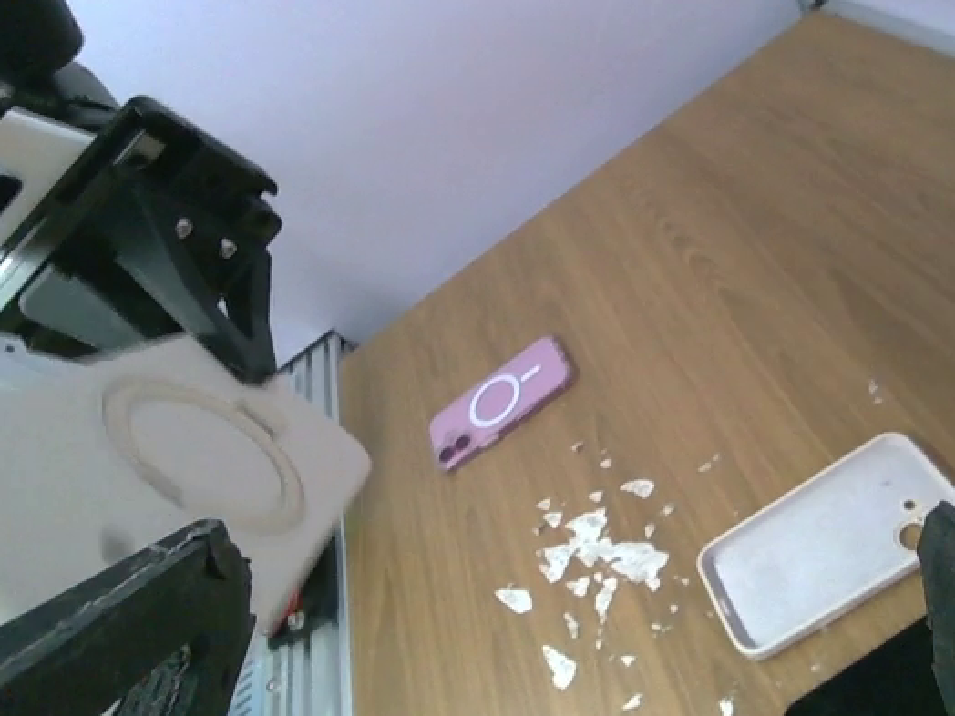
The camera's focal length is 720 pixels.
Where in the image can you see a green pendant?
The camera can't see the green pendant from here.
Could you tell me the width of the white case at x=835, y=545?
about 3 inches
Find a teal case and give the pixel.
This photo doesn't show any teal case.
